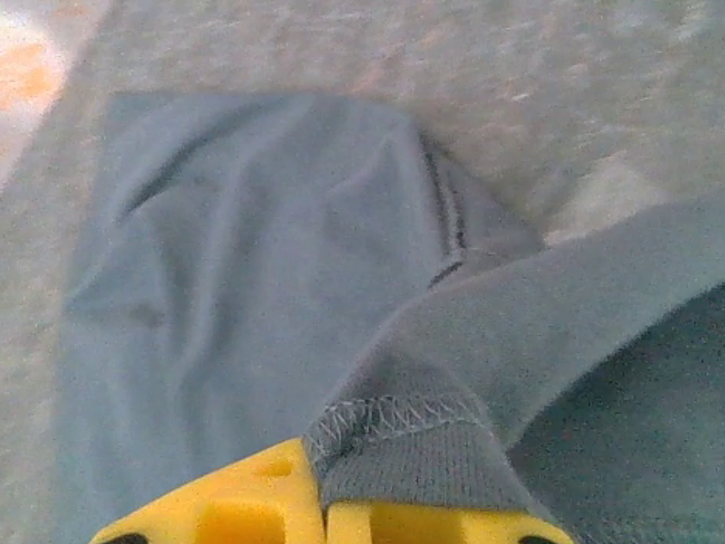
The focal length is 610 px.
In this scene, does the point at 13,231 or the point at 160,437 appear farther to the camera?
the point at 13,231

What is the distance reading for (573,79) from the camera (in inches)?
11.77

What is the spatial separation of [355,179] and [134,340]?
0.196m

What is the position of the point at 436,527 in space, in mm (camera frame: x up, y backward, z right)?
(-30, -74, 9)

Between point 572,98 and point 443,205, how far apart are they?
8.1cm

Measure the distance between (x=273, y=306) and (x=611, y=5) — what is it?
0.795 feet

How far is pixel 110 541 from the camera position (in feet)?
0.207

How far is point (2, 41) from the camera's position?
1.433 feet

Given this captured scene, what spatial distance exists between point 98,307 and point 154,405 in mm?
91

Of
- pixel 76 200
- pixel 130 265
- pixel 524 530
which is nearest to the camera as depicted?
pixel 524 530

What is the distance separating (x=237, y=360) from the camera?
1.220 ft

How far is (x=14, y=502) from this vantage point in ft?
1.483

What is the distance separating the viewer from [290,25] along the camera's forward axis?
38.4 centimetres

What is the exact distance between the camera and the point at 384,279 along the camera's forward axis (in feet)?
1.092

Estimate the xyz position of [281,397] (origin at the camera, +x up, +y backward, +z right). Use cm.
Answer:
(-7.3, -35.5, -4.8)

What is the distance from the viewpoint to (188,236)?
403 mm

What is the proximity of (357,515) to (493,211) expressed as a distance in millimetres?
250

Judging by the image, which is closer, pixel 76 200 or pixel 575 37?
pixel 575 37

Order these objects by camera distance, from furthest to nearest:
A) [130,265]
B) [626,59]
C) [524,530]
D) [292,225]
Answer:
[130,265] → [292,225] → [626,59] → [524,530]

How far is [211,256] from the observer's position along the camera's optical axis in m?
0.392

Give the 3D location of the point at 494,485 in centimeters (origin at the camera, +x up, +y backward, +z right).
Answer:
(-2.6, -7.6, 1.6)

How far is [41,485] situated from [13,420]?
0.060 metres

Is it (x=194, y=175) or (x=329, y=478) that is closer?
(x=329, y=478)
